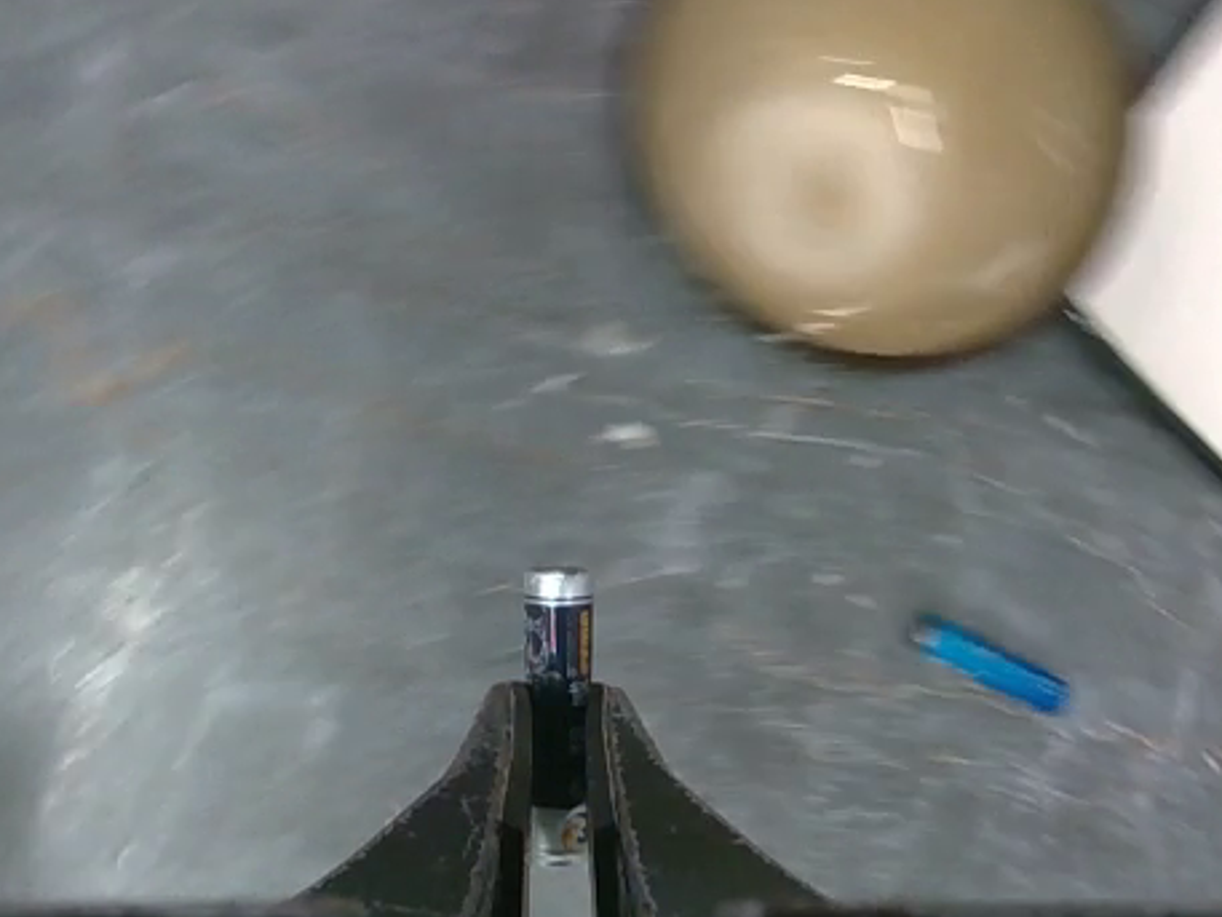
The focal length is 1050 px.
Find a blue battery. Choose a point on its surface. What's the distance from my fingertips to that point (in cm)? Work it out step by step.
Where the fingertips would meet: at (557, 707), depth ≈ 14.9 cm
Blue battery: at (955, 645), depth ≈ 27.1 cm
Forward = object depth − fingertip depth = 27.1 − 14.9 = 12.2 cm
Right of the fingertips ≈ 10.2 cm
Down from the fingertips ≈ -0.1 cm
Straight-line distance = √(forward² + right² + down²) = √(12.2² + 10.2² + (-0.1)²) = 15.9 cm
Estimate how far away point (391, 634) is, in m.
0.264
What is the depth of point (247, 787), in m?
0.260
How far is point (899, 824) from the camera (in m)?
0.276
